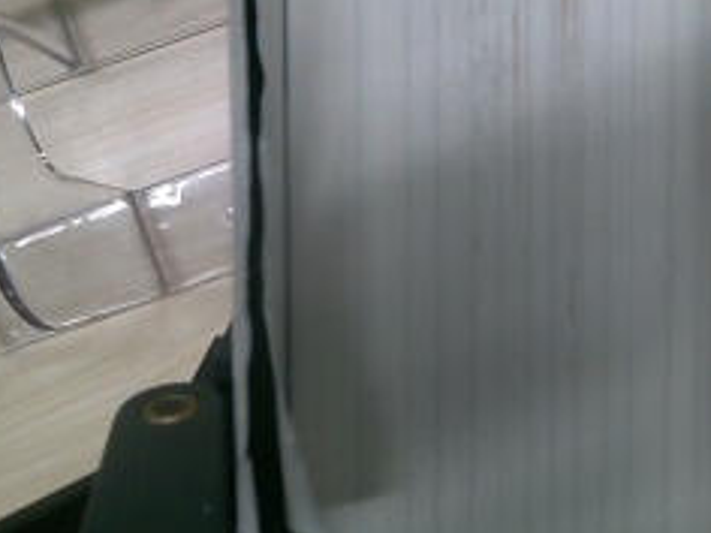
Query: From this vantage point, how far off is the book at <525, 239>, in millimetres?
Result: 63 mm
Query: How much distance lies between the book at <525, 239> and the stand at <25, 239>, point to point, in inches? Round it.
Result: 11 in
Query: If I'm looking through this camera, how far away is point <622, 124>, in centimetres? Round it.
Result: 6 cm
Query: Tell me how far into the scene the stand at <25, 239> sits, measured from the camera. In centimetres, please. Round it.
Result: 28 cm
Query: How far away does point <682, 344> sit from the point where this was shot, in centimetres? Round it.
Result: 6 cm
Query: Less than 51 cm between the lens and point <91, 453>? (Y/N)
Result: Y
